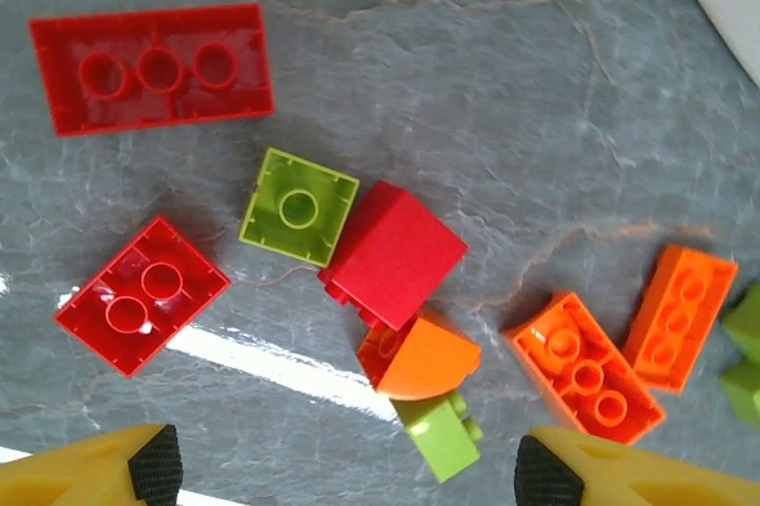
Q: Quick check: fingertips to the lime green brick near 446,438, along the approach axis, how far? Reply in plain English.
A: Projected onto the approach axis, the distance from the fingertips to the lime green brick near 446,438 comes to 2.9 inches.
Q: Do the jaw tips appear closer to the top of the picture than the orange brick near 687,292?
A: Nope.
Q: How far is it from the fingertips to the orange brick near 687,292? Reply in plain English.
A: The orange brick near 687,292 lies roughly 8.0 inches from the fingertips.
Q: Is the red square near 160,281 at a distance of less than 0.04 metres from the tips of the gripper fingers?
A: Nope.
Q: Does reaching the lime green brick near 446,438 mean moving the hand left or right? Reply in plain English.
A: To line up with the lime green brick near 446,438, the gripper must shift right.
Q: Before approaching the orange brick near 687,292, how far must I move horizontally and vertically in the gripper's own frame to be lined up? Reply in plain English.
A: The alignment correction needed for the orange brick near 687,292 in the gripper's frame is 6.0 inches to the right and 1.5 inches down.
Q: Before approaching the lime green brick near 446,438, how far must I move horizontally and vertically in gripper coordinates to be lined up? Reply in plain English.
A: The sideways and vertical offset from the gripper's axis to the lime green brick near 446,438 is 1.5 inches to the right and 2.8 inches down.
